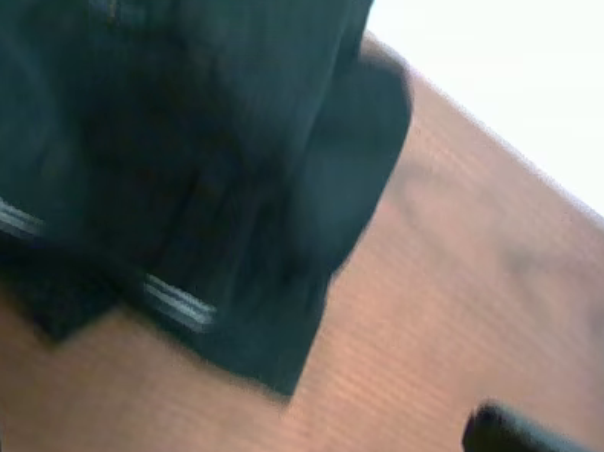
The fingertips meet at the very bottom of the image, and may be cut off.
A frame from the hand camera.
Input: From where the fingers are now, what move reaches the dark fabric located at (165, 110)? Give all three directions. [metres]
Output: 0.028 metres to the left, 0.036 metres up and 0.141 metres forward from the fingertips.
